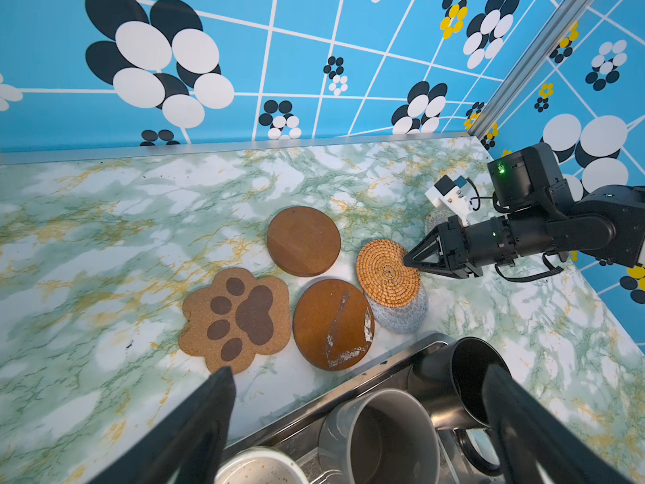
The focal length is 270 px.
The rattan coaster seen at (390, 283) lies roughly 0.326 m from the fingertips.
In the photo, the brown paw-shaped coaster seen at (237, 313) is found to the left of the gripper.
The approach depth from the fingertips to the scuffed brown disc seen at (334, 315) is about 0.211 m.
